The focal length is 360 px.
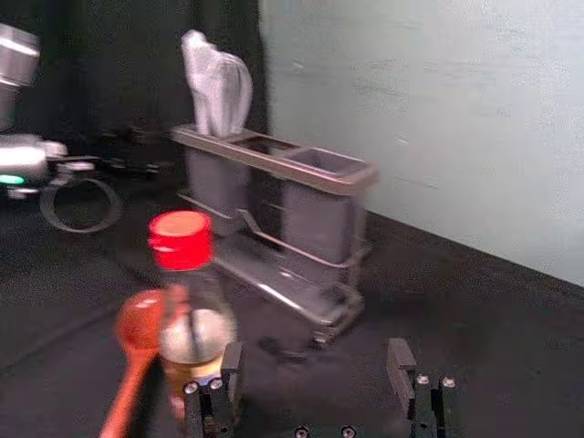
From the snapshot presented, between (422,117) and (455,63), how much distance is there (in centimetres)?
12.2

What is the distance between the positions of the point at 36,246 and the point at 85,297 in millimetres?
149

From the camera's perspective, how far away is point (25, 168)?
41.4 centimetres

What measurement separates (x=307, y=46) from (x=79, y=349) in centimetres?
83.3

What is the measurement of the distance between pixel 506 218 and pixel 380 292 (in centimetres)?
48.0

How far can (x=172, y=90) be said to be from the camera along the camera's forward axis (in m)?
0.927

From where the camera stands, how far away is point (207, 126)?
41.3 centimetres

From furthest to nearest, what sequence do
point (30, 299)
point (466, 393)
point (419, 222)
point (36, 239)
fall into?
1. point (419, 222)
2. point (36, 239)
3. point (30, 299)
4. point (466, 393)

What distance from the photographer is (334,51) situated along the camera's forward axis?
862 millimetres

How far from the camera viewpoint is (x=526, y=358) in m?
0.343

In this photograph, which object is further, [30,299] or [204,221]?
[30,299]

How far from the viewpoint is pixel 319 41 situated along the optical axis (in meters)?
0.876

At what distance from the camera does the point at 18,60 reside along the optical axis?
343 mm

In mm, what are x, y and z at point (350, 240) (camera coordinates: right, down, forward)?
(56, 19, 338)

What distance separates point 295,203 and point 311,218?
0.022 metres

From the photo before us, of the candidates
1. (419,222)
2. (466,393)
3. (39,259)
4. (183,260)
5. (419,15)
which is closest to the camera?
(183,260)

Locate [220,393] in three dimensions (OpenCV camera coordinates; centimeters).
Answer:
(-2.5, 6.2, 12.7)

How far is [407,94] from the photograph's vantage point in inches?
31.01

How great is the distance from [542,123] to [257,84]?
678 millimetres

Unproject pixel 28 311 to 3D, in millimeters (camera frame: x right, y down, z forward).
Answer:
(-277, 97, 376)

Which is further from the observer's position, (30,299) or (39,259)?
(39,259)

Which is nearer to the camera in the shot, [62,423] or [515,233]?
[62,423]

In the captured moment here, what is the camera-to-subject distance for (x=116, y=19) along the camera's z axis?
79.4 cm
